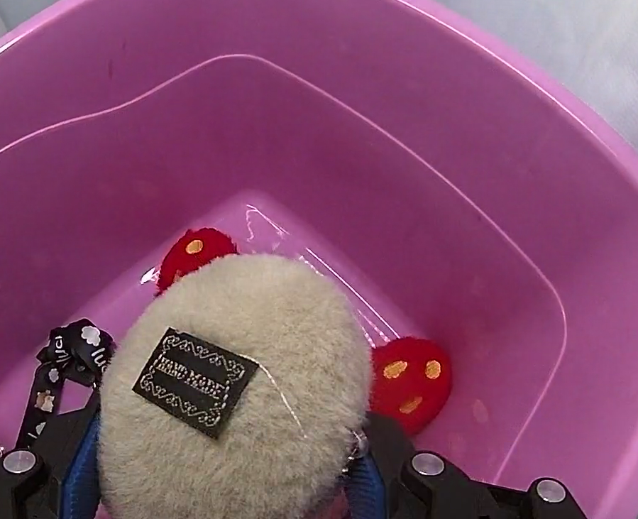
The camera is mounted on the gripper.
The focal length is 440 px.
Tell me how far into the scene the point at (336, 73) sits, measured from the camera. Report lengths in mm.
about 184 mm
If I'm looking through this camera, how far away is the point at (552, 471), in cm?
about 10.5 cm
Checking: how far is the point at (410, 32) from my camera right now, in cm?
about 14.5 cm
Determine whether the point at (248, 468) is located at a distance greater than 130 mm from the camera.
no
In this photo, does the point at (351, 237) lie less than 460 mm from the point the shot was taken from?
yes
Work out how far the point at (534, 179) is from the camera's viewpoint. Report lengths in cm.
about 14.7 cm
